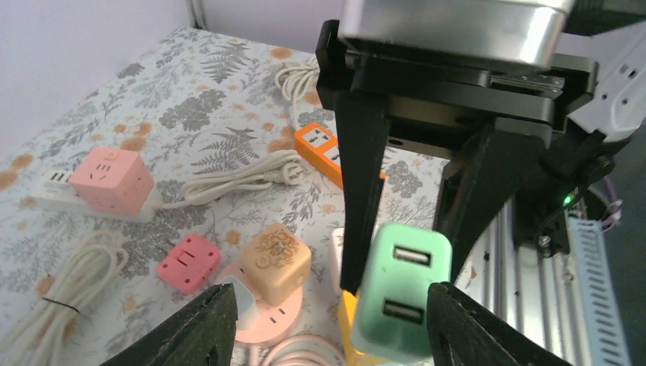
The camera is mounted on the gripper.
- In this gripper-camera view, which is farther from the fingertips: the mint-green USB charger plug at (411, 252) or the block at (274, 255)?
- the block
- I need the pink adapter at (110, 179) at the mint-green USB charger plug at (411, 252). Do I move it left or right in the picture?
- right
- versus the mint-green USB charger plug at (411, 252), is the pink adapter at (110, 179) farther or closer in camera depth?
- farther
- If the robot picked up the pink charger at (193, 258), which horizontal direction would it need to carry it to reach the mint-green USB charger plug at (411, 252)?
- right
